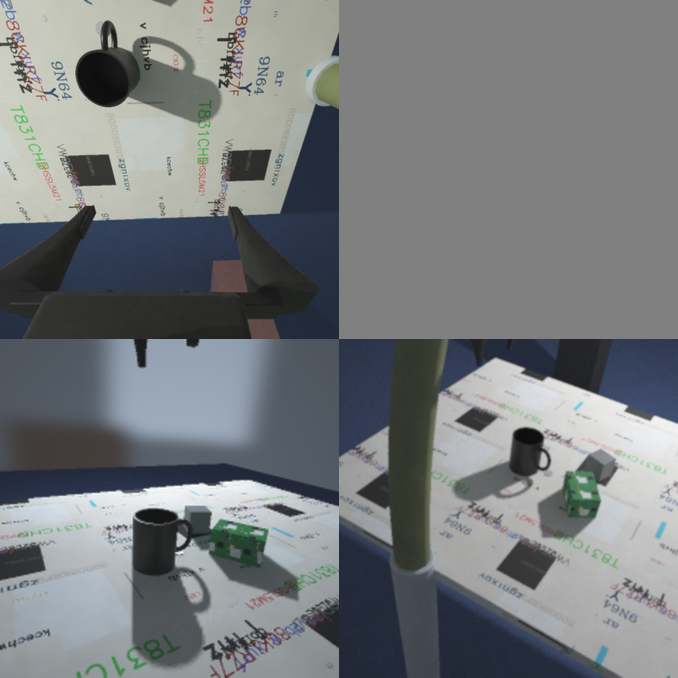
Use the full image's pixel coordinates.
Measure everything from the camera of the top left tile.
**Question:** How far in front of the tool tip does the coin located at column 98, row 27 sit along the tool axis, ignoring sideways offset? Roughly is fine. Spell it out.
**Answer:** thirty-one centimetres

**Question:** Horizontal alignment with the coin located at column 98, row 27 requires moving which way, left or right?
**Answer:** left

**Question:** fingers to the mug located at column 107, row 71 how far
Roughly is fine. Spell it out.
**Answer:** thirty-four centimetres

